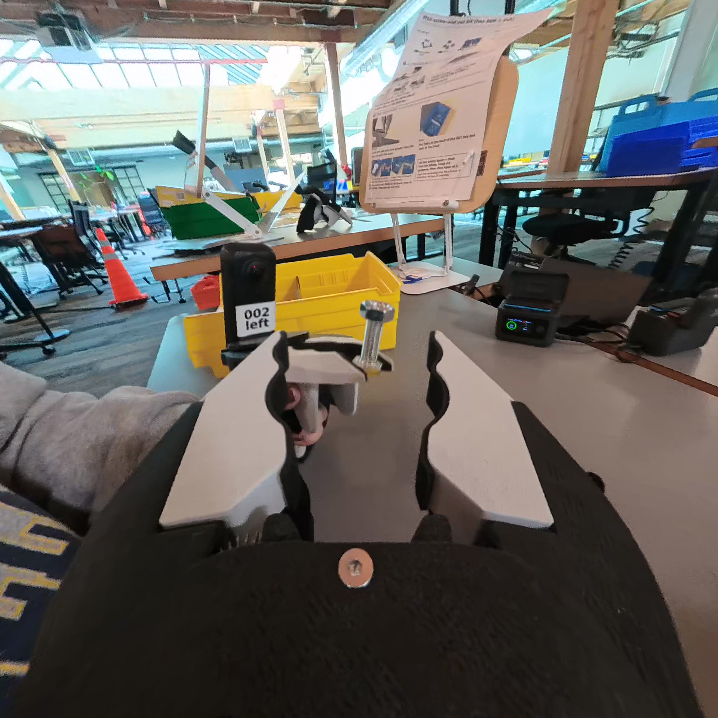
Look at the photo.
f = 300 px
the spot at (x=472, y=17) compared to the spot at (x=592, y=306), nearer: The spot at (x=592, y=306).
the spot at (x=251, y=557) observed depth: 0.051 metres.
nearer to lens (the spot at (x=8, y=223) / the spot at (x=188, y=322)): The spot at (x=188, y=322).
